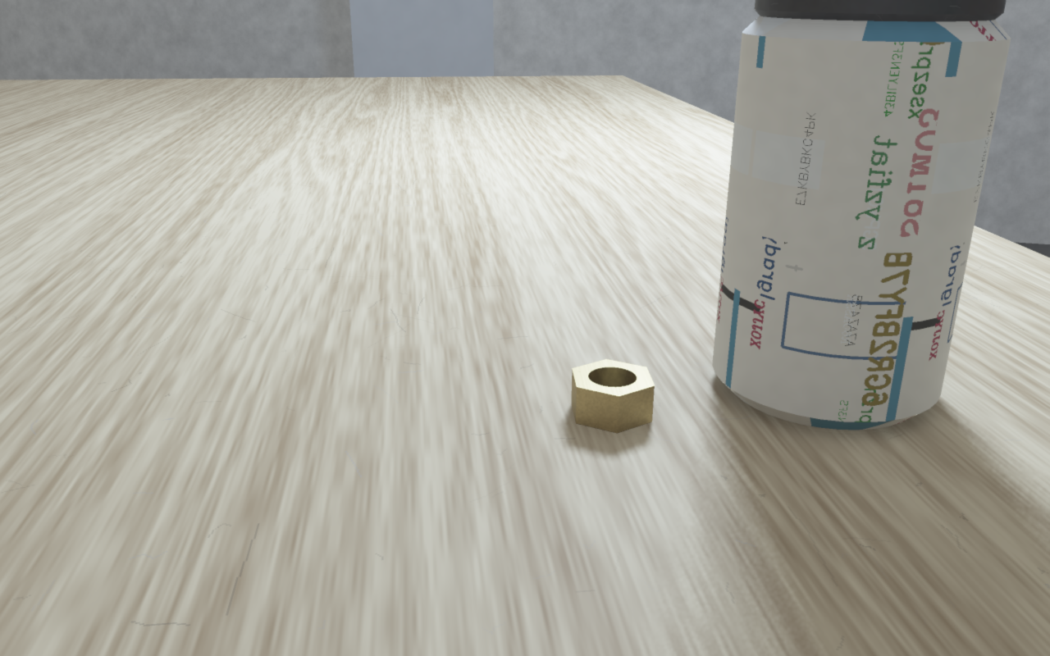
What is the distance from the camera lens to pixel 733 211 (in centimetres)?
29.0

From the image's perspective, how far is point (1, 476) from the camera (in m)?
0.259

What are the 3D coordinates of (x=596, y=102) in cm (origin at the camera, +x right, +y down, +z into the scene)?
(8.8, -27.7, 107.9)

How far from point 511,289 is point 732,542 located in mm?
213

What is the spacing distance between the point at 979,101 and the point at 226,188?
50.6 centimetres

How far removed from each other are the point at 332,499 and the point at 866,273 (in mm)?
170

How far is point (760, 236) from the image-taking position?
27.8cm

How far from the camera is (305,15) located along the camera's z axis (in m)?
3.238

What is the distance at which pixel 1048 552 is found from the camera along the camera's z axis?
0.744 ft

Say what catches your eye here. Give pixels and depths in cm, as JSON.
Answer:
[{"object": "nut", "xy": [612, 401], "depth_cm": 28.2}]

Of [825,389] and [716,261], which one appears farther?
[716,261]

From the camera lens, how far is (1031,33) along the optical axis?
8.862 feet

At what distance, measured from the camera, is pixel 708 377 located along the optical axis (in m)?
0.326

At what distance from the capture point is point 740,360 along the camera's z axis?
296 mm

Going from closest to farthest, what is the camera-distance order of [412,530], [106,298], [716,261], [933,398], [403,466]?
[412,530]
[403,466]
[933,398]
[106,298]
[716,261]

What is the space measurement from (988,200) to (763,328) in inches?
118.91

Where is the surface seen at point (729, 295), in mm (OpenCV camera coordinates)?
(69, -11, 298)

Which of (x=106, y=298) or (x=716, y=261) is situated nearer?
(x=106, y=298)
